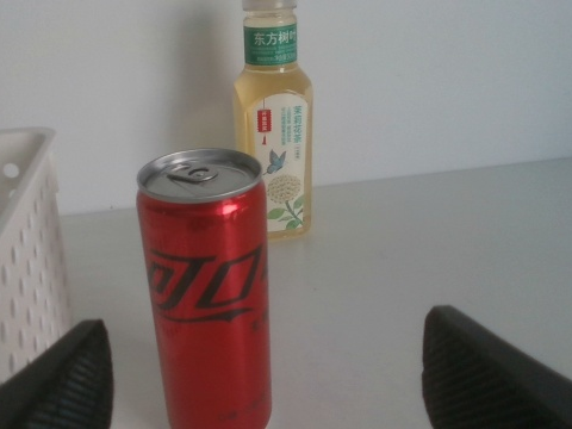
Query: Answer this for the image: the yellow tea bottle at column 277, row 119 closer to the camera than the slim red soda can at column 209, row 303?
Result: no
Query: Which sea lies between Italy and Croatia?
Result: The Adriatic Sea
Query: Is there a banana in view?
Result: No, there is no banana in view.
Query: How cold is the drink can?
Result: Can't tell from a photo
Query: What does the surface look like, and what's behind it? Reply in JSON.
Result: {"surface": "plain, pale grey, flat", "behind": "pale wall"}
